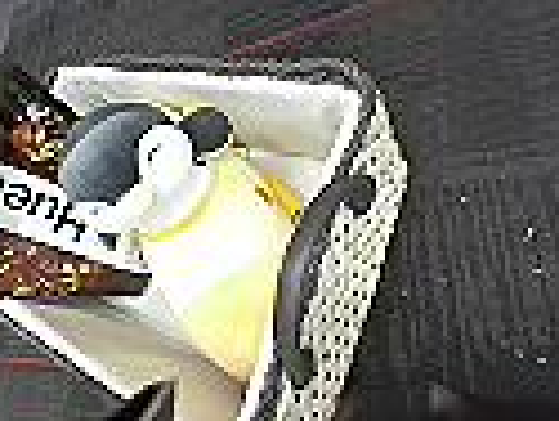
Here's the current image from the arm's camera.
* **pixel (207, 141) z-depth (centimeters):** 33.3
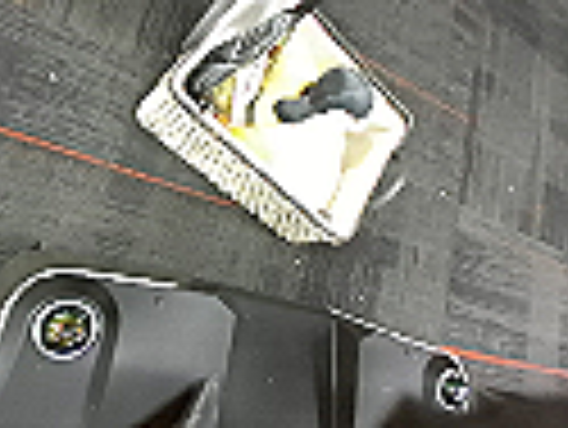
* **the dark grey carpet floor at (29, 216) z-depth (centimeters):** 59.2
